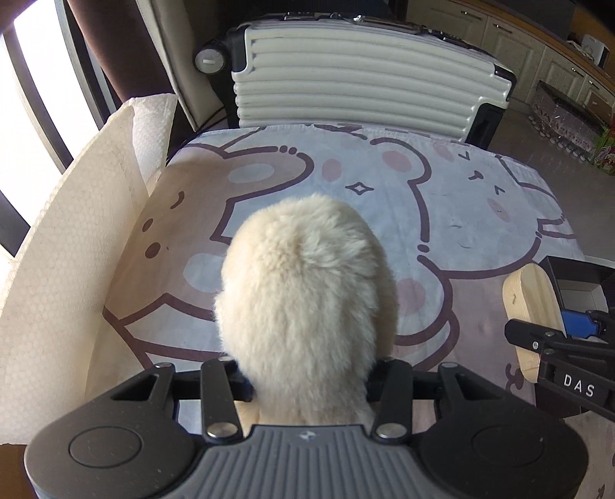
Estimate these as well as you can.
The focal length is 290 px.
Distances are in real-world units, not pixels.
> I'm wondering how far point column 361, row 369 is from point column 180, row 167.
43.7 cm
> how far behind point column 142, row 330, depth-wise, is point column 251, row 202?
7.9 cm
> What's the z-distance of point column 459, row 215 from the camera?
34.8 cm
